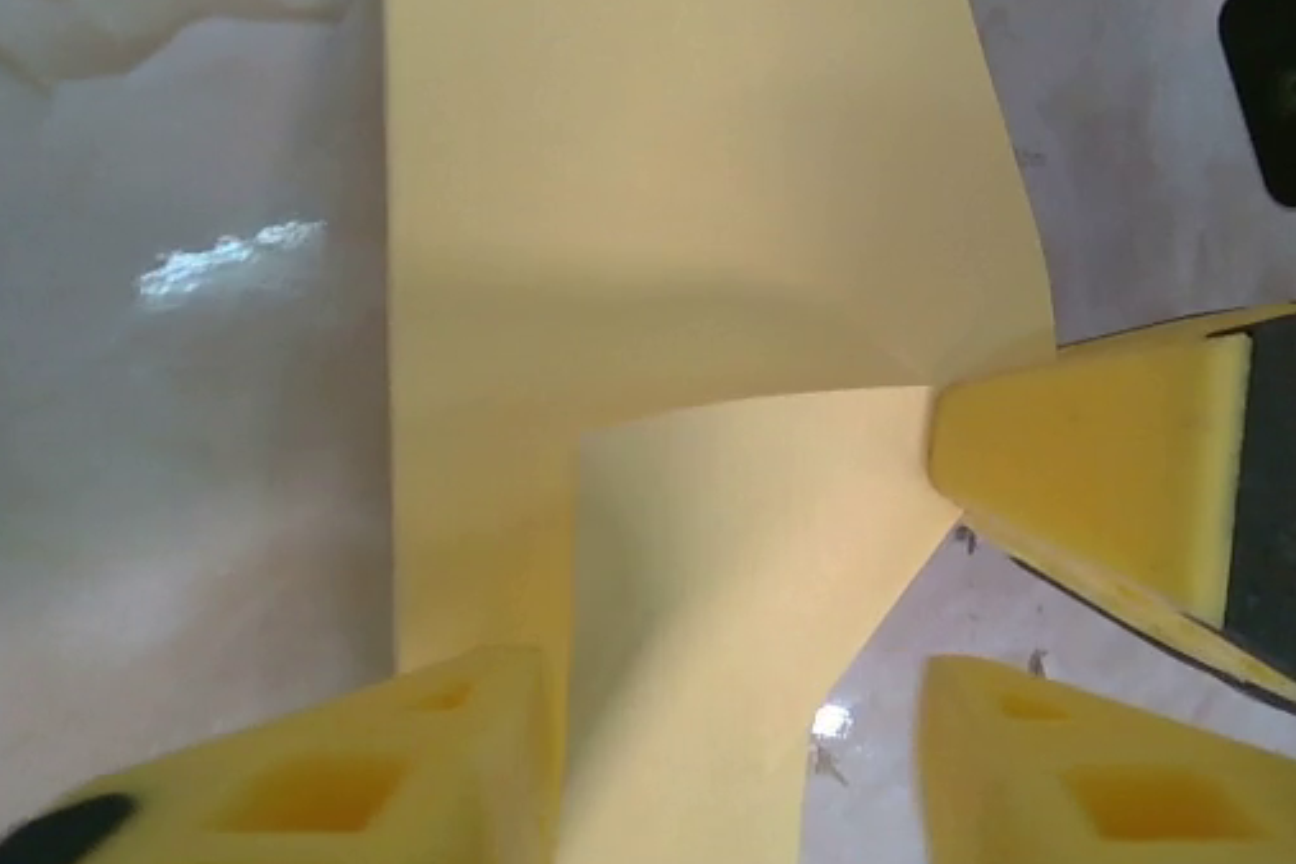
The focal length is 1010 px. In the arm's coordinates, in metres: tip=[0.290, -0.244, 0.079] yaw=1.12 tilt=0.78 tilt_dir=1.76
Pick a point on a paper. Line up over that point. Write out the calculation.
Paper: pixel (696, 134)
Spot straight below the gripper: (463, 564)
Error right in the image ~ 0.038 m
Error up in the image ~ 0.065 m
Image right, in the arm's axes = (cos(yaw), sin(yaw)) = (cos(1.12), sin(1.12)) = (0.436, 0.900)
Image up, in the arm's axes = (-sin(yaw), cos(yaw)) = (-0.900, 0.436)
Move = error right * image right + error up * image up = 0.038 * (0.436, 0.900) + 0.065 * (-0.900, 0.436) = (-0.042, 0.063) m
Target = tip + move = (0.290, -0.244) + (-0.042, 0.063) = (0.248, -0.181) m
Length of the move = sqrt((-0.042)**2 + 0.063**2) = 0.076 m
Lined up to begin with (within 0.02 m)? 0.076 >= 0.02, so no
